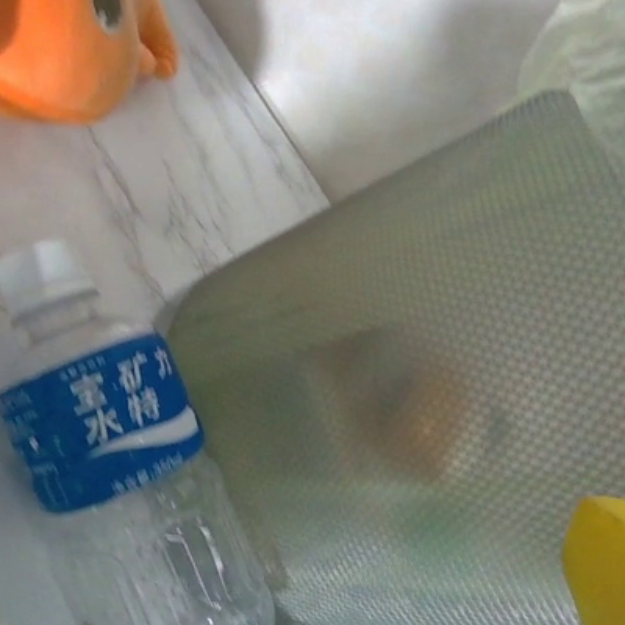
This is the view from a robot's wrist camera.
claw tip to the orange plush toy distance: 7.2 inches
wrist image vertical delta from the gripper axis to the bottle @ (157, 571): down 3.7 inches
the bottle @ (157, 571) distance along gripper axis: 2.6 inches
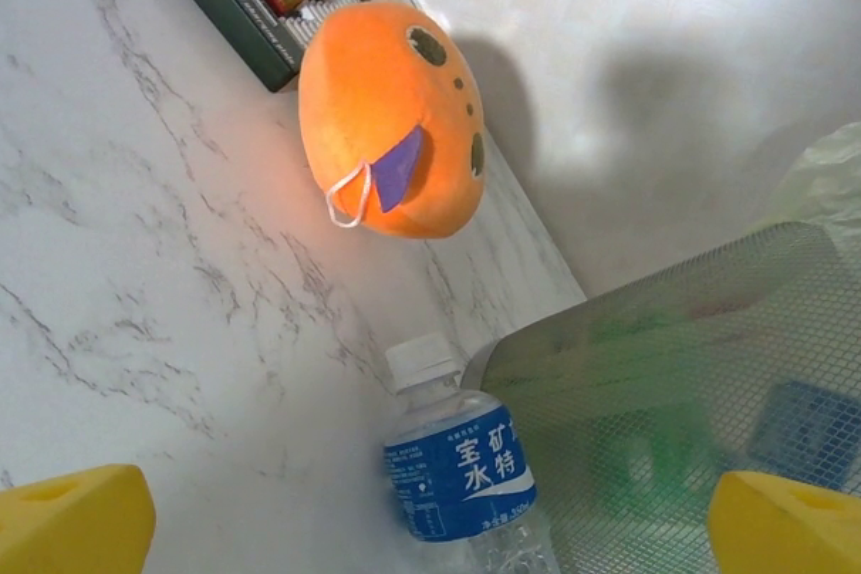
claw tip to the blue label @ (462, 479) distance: 5.7 inches
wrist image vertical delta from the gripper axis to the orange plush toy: up 1.6 inches
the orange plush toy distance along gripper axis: 7.3 inches
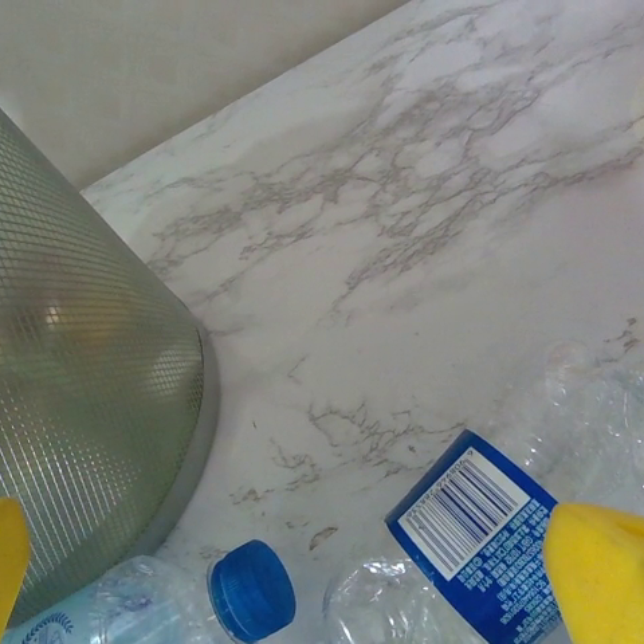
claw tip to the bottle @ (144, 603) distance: 5.3 inches
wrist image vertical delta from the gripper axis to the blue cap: down 3.5 inches
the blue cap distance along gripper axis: 2.3 inches
